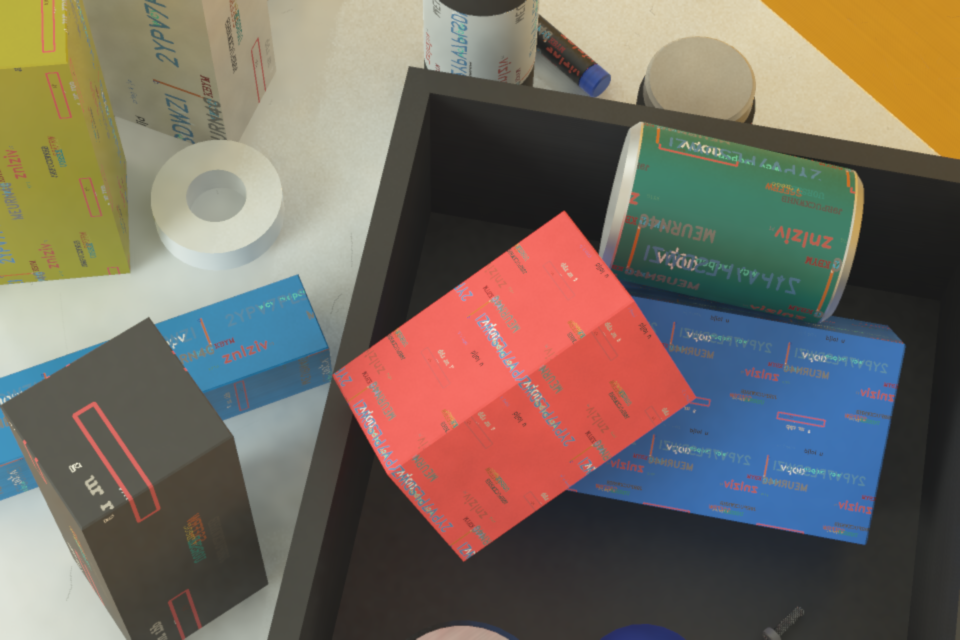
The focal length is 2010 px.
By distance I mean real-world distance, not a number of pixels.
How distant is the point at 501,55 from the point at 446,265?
0.377 ft

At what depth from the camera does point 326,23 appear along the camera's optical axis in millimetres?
1136

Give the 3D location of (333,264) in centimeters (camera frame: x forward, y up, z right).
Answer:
(106.8, 2.9, -7.8)

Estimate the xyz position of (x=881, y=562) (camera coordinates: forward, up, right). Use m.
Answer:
(0.995, -0.120, 0.199)

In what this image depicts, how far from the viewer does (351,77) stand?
1.120m

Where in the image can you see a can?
(732, 223)

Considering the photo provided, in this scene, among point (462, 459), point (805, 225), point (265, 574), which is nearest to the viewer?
point (462, 459)

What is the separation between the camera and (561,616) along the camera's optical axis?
3.215 ft

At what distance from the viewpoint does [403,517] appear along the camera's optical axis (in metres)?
1.001

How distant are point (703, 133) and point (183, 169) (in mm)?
285

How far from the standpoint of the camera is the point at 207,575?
3.040 ft

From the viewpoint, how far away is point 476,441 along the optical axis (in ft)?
2.775

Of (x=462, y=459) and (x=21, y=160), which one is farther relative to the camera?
(x=21, y=160)

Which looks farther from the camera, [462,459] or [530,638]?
[530,638]

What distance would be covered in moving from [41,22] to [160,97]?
0.175 m

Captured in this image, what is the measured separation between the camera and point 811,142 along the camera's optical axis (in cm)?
96.6

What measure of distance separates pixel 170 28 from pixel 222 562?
26.9cm

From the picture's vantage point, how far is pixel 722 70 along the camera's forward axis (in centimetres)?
100.9
